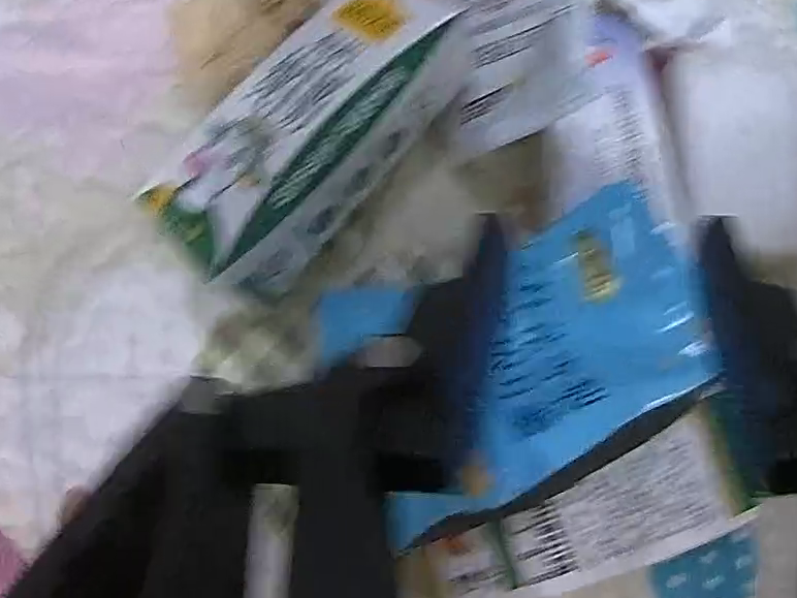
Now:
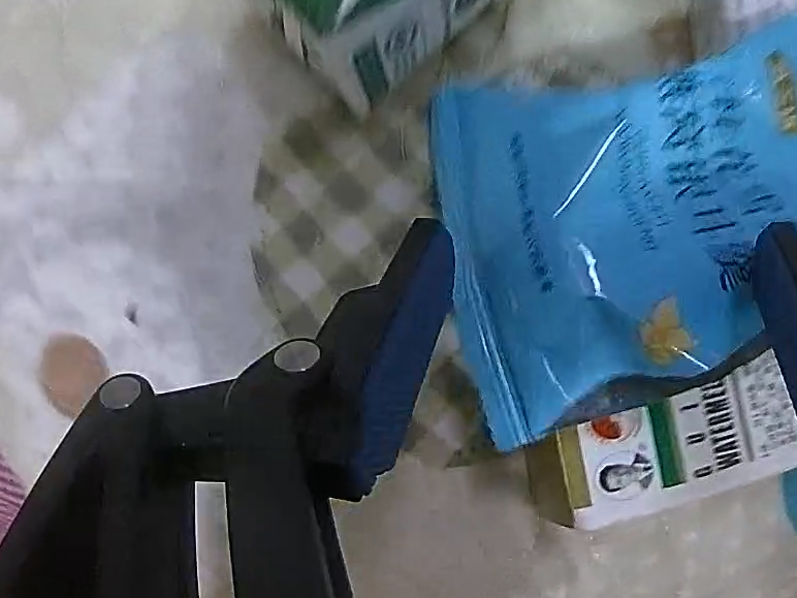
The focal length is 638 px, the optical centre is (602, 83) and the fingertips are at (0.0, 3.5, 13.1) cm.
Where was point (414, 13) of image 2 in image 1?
[280, 246]
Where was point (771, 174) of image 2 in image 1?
[577, 340]
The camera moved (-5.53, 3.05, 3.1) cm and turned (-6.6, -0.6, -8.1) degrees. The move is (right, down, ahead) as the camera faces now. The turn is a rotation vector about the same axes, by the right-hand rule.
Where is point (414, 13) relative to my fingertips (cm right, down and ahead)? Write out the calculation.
In image 1: (280, 246)
Lens distortion: too large to triangulate
Estimated depth ≈ 13.9 cm
Right of the camera = (x - centre x) · depth / focal length = (414 - 602) · 13.9 / 638 = -4.1 cm
Down from the camera = (y - centre y) · depth / focal length = (13 - 83) · 13.9 / 638 = -1.5 cm
From the fingertips = (right, down, depth) - fingertips = (-4.1, -1.5, 13.9) - (0.0, 3.5, 13.1) = (-4.1, -5.0, 0.8) cm
Would closing now pinch that exact spot? no
